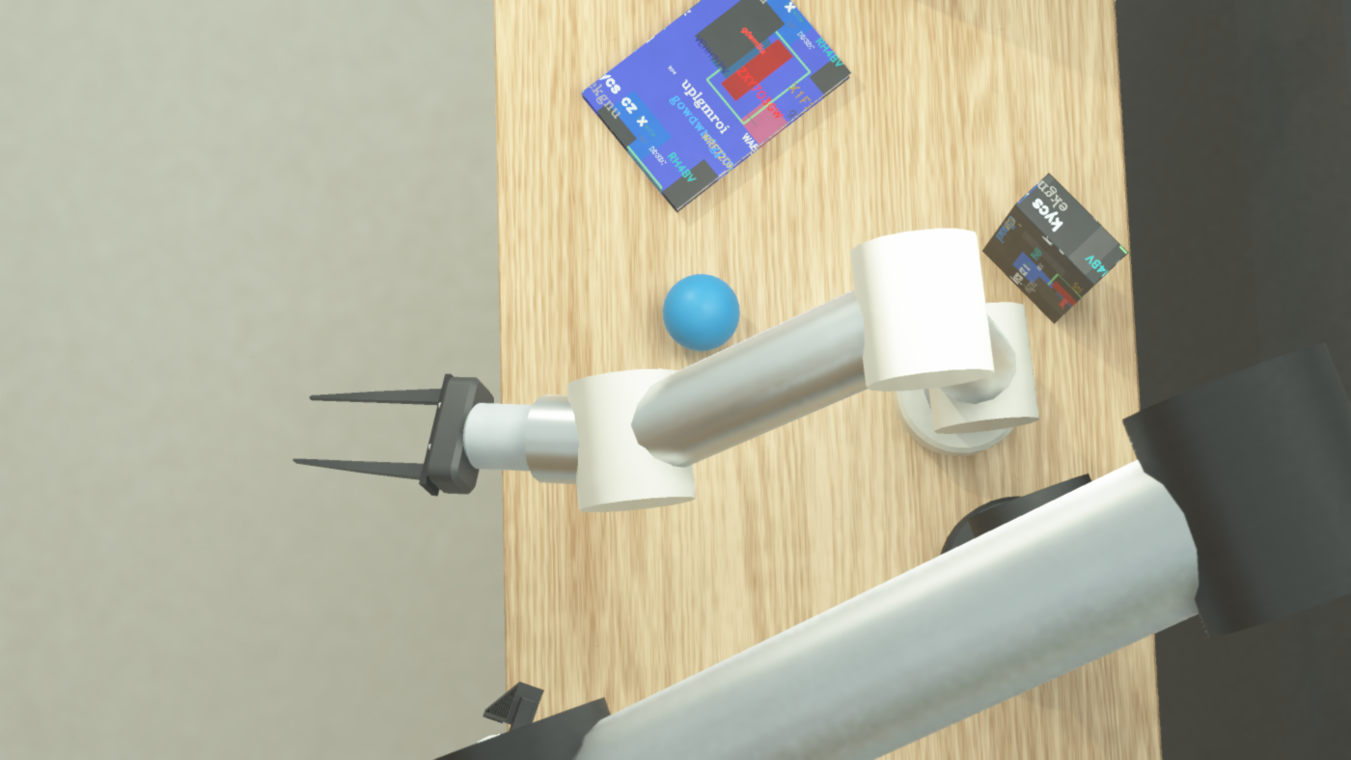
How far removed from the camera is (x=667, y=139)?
6.075ft

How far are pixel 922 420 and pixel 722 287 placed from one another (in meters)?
0.205

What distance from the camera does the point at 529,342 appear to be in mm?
1840

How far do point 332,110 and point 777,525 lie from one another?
112.8 cm

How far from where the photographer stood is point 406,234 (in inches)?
105.24

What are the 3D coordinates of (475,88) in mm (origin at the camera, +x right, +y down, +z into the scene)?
(-257, -374, 2702)

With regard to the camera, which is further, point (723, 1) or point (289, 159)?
point (289, 159)

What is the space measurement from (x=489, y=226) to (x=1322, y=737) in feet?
4.202

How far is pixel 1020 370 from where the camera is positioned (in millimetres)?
1665

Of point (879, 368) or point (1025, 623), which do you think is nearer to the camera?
point (1025, 623)

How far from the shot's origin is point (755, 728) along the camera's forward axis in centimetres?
105.2

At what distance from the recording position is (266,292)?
266.2 cm

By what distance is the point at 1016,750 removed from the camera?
1.790 meters

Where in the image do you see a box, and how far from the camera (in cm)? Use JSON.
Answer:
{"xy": [1053, 248], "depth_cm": 168.2}

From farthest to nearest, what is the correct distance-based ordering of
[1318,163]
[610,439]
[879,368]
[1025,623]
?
[1318,163] > [610,439] > [879,368] > [1025,623]

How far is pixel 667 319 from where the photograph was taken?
1796 millimetres

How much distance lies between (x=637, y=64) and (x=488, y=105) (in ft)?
2.836

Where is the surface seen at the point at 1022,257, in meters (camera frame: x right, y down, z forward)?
(0.291, -0.102, 1.770)
